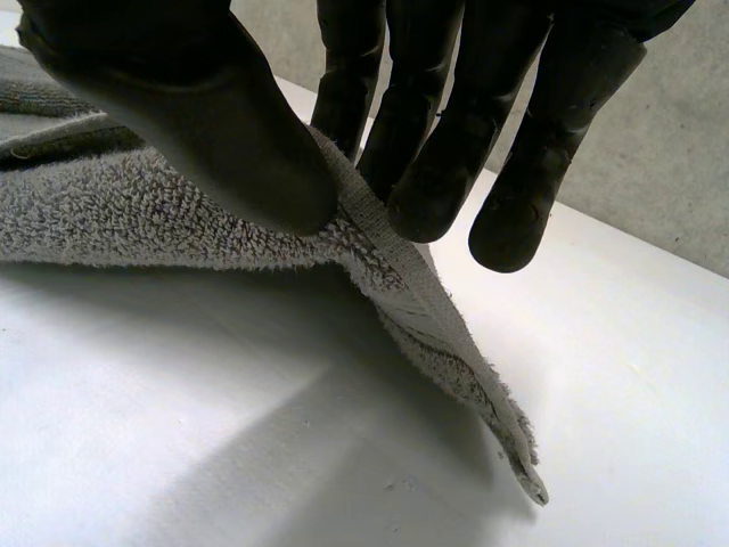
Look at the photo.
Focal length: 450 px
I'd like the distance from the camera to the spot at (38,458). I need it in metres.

Around 0.135 m

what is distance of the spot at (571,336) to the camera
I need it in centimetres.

Around 29.4 cm

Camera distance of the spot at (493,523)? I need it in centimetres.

Around 16.1 cm

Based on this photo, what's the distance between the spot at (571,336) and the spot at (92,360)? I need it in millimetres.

Around 271 mm

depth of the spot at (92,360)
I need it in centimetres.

Around 17.1 cm

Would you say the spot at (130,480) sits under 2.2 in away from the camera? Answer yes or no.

No

